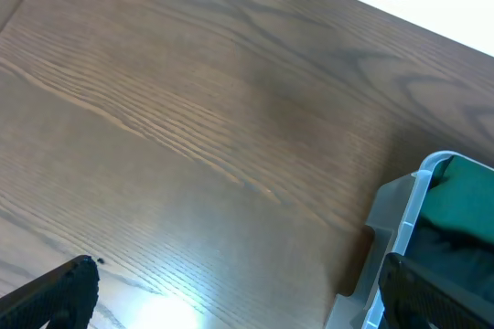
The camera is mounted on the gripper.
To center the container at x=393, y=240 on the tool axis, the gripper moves 16.0 centimeters to the right and 12.3 centimeters down.
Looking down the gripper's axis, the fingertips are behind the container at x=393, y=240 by 15.8 centimeters.
